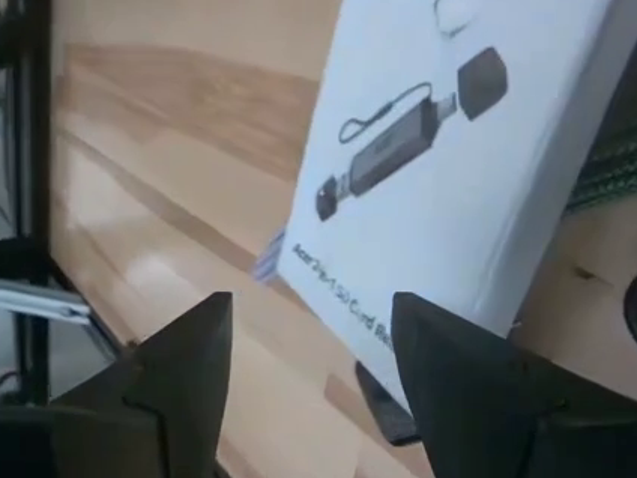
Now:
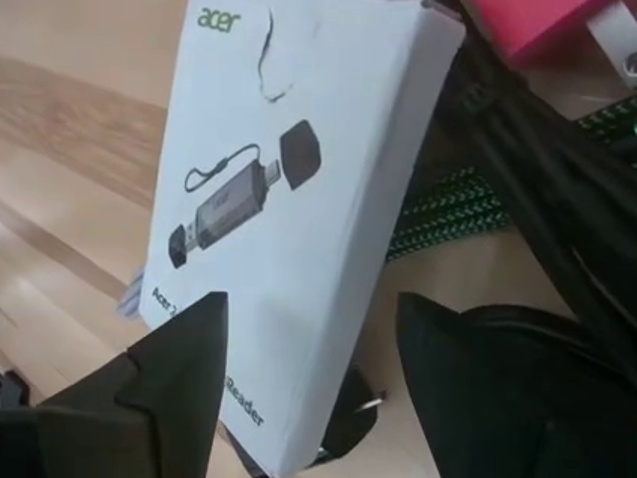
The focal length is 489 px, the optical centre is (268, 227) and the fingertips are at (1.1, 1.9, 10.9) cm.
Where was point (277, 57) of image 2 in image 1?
out of view
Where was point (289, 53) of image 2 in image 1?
out of view
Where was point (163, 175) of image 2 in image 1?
[315, 130]
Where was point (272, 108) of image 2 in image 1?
[450, 44]
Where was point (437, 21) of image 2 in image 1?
out of view
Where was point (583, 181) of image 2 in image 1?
out of view
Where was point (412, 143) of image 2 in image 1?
[619, 57]
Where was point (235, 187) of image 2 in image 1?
[400, 128]
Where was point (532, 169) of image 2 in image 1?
out of view
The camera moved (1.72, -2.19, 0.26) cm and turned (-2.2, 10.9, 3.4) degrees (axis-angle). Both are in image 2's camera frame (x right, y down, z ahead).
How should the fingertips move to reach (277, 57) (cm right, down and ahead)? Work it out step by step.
In image 1: out of view, so can't triangulate
Depth ≈ 11.5 cm
Right of the camera = (x - centre x) * depth / focal length = (277 - 268) * 11.5 / 489 = 0.2 cm
Down from the camera = (y - centre y) * depth / focal length = (57 - 227) * 11.5 / 489 = -4.0 cm
Offset = (right, down, depth) - fingertips = (0.2, -4.0, 11.5) - (1.1, 1.9, 10.9) = (-0.9, -5.9, 0.6) cm
Between the fingers? no
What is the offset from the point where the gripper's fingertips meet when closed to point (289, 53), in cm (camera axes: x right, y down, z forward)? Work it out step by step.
In image 1: out of view, so can't triangulate
Depth ≈ 11.3 cm
Right of the camera = (x - centre x) * depth / focal length = (289 - 268) * 11.3 / 489 = 0.5 cm
Down from the camera = (y - centre y) * depth / focal length = (53 - 227) * 11.3 / 489 = -4.0 cm
Offset = (right, down, depth) - fingertips = (0.5, -4.0, 11.3) - (1.1, 1.9, 10.9) = (-0.6, -5.9, 0.4) cm
Between the fingers? no
